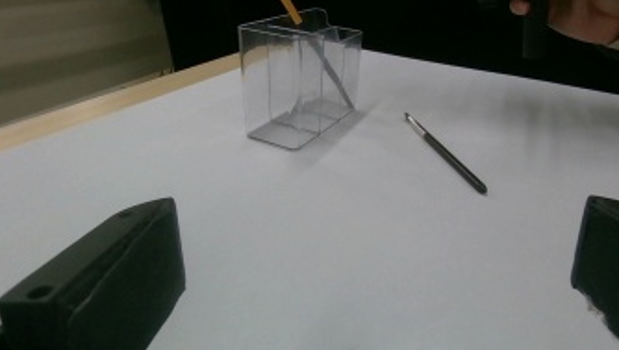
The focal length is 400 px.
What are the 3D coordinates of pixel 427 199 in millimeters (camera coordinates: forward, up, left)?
(306, -19, -91)

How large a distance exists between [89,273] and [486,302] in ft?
0.699

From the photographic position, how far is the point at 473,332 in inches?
7.95

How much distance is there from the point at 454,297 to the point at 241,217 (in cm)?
14.9

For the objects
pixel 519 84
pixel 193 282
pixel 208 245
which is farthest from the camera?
pixel 519 84

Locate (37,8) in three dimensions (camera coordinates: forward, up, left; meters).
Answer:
(1.364, 0.536, 0.870)

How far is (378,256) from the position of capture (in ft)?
0.821

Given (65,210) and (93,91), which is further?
(93,91)

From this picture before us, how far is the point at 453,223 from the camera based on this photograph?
0.922 ft

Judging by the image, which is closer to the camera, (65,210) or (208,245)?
(208,245)

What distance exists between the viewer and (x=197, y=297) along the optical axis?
0.221 meters

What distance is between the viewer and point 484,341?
197 millimetres

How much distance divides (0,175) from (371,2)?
92.9 centimetres

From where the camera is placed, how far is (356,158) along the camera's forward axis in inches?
14.17

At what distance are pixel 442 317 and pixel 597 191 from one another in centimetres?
21.2

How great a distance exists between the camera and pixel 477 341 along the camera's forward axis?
0.197m

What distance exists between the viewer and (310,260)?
0.248 metres

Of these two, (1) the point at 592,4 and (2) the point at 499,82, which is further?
(2) the point at 499,82

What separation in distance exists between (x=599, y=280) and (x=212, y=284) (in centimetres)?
19.4

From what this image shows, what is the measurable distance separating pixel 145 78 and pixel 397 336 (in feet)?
5.944

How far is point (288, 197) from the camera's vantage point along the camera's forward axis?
30.5 cm

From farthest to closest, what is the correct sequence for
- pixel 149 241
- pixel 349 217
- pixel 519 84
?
1. pixel 519 84
2. pixel 349 217
3. pixel 149 241

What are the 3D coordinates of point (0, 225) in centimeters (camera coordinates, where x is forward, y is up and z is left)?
(27.0, -3.2, 19.7)
